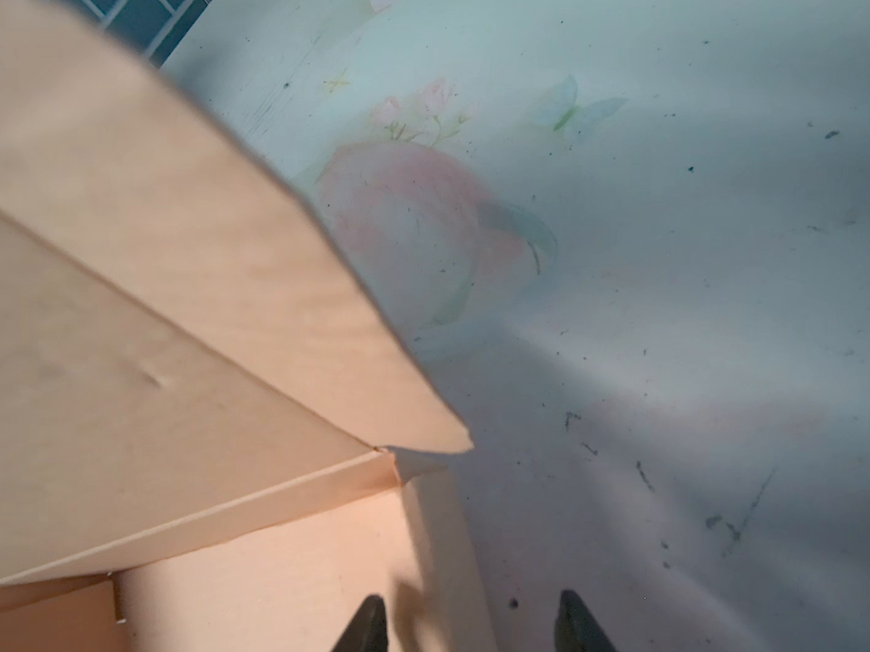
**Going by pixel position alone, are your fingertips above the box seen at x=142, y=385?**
no

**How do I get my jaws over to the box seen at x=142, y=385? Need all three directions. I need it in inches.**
1.7 in left, then 2.4 in up, then 0.4 in back

